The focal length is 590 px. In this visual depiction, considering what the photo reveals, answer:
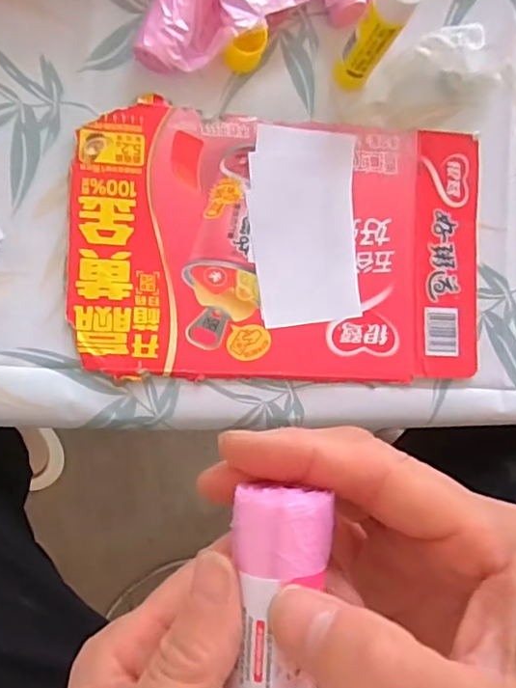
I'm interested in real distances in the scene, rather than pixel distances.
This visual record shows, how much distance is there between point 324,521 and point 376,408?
1.088 ft

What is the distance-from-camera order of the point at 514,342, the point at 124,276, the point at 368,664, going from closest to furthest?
1. the point at 368,664
2. the point at 124,276
3. the point at 514,342

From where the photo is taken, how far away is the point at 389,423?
48.4cm

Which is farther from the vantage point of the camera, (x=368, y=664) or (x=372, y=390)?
(x=372, y=390)

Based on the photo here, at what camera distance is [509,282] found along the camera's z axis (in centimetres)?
51.3

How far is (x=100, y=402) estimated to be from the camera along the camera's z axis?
0.433m

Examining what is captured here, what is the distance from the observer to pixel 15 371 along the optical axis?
420mm

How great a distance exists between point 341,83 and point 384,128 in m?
0.049

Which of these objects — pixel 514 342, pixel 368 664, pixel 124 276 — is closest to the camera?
pixel 368 664

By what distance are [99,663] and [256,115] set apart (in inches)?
16.48

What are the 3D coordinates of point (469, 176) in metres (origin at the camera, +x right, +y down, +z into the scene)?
(0.166, -0.132, 0.509)

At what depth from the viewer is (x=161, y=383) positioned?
0.442m

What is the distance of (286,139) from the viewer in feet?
1.577

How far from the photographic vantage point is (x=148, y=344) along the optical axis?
0.439 m

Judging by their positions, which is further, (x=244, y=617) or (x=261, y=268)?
(x=261, y=268)

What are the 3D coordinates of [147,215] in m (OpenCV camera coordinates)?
(-0.084, -0.095, 0.451)

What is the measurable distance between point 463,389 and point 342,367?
102 mm

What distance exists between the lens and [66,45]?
0.456m

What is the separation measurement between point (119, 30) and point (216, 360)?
0.259m

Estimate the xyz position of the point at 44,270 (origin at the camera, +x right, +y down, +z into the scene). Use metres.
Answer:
(-0.158, -0.054, 0.433)

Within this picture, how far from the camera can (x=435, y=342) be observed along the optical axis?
0.490 meters

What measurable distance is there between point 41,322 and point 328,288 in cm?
22.0

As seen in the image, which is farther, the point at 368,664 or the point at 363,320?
the point at 363,320
